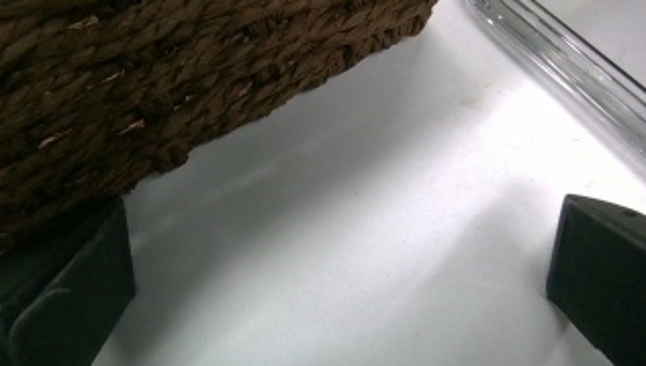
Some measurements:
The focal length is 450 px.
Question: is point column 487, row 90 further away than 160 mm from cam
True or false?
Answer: False

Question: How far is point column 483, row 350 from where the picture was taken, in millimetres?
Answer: 92 mm.

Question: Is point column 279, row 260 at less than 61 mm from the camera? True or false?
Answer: False

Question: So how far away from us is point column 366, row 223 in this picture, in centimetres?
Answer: Roughly 10.3 cm.

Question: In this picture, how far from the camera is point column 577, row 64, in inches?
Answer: Close to 5.0 in.

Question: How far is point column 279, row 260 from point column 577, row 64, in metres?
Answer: approx 0.100 m

